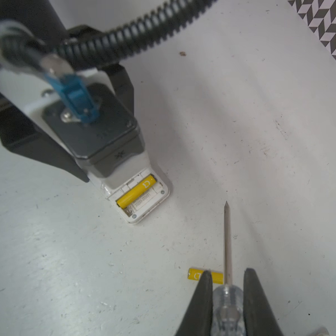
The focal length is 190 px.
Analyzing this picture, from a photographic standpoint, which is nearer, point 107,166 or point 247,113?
point 107,166

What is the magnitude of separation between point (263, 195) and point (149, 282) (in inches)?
6.71

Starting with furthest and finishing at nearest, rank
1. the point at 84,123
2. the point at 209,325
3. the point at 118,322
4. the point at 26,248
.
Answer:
1. the point at 26,248
2. the point at 118,322
3. the point at 84,123
4. the point at 209,325

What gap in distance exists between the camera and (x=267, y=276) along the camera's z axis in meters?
0.193

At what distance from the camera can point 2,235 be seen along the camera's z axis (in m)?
0.219

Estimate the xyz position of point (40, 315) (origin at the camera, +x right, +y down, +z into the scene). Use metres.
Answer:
(-0.104, 0.118, 0.191)

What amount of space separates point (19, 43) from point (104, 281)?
0.184 m

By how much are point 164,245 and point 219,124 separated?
0.182 metres

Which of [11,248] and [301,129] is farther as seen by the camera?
[301,129]

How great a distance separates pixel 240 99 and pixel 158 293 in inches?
11.47

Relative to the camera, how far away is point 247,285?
0.227ft

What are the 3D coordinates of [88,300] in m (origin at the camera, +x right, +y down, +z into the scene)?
(-0.069, 0.114, 0.193)

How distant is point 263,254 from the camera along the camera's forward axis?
0.666 ft

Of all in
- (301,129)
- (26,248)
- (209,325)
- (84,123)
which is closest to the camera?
(209,325)

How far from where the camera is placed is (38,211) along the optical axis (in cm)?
22.8

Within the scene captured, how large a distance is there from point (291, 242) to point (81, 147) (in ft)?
0.808

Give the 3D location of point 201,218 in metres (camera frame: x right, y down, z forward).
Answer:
(0.041, 0.058, 0.222)

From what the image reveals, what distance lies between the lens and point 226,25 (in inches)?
15.55

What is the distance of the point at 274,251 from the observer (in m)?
0.204

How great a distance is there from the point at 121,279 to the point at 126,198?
0.074 meters

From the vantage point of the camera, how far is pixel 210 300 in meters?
0.069

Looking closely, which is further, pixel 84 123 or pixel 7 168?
pixel 7 168

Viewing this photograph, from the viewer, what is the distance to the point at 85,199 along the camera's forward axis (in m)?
0.233
